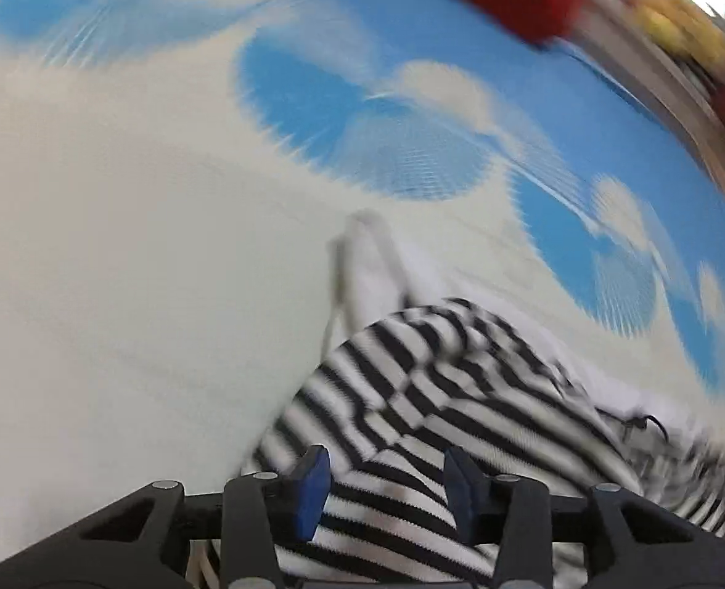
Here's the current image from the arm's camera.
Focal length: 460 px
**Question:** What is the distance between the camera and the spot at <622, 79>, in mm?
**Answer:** Close to 978 millimetres.

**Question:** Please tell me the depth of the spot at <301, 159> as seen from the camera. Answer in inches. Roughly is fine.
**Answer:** Close to 13 inches.

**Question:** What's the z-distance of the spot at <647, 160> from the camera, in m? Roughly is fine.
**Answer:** Maybe 0.77 metres.

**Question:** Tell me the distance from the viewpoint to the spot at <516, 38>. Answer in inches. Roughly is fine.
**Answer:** The depth is 28 inches.

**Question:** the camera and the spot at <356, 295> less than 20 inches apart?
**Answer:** yep

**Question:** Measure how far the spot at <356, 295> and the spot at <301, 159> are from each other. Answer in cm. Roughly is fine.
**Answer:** Roughly 12 centimetres.

